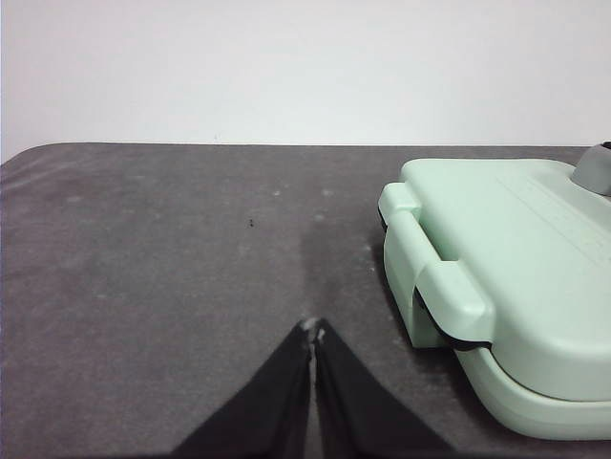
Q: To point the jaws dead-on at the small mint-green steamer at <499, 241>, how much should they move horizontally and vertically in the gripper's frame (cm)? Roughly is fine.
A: 12 to the right, 3 down
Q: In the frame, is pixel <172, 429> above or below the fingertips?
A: below
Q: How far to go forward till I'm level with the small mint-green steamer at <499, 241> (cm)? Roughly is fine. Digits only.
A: 15
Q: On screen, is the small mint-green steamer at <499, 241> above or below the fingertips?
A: above
